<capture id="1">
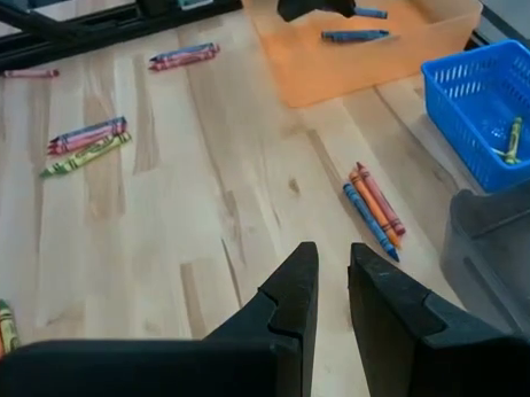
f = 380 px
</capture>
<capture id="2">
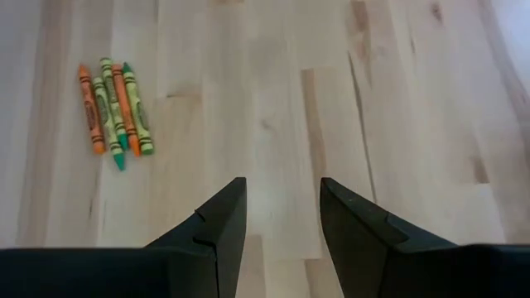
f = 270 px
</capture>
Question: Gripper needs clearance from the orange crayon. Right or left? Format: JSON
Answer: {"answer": "right"}

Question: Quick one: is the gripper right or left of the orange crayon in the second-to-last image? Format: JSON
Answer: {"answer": "left"}

